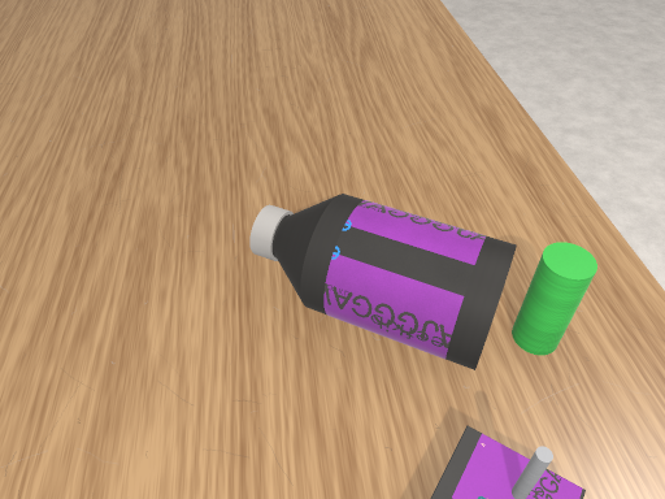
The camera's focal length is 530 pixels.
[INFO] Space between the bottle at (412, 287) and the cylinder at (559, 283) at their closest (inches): 0.5 in
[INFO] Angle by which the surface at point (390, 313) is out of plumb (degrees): 12 degrees
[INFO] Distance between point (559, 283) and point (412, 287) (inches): 2.7 in
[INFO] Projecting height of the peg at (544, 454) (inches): 1.4 in
